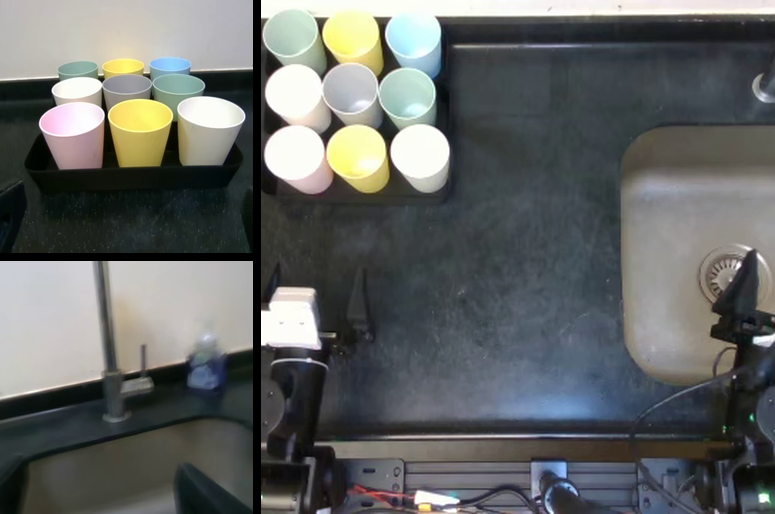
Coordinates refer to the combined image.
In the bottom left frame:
**Tell me which way, left or right, the TCP should go for the soap bottle located at 207,366.
[A] right [B] left**
A

**What side-to-side motion aligns the claw with the tall faucet located at 109,353? Use centimetres.**
0.8 centimetres right

**Along the direction of approach, how far does the soap bottle located at 207,366 lie ahead of the tips?
[A] 73.9 centimetres [B] 353.9 centimetres [C] 33.8 centimetres [D] 161.7 centimetres**
C

**If the hand keeps moving straight where it points, how far until the fingertips are level with the tall faucet located at 109,353?
[A] 29.2 centimetres [B] 47.9 centimetres [C] 78.7 centimetres**
A

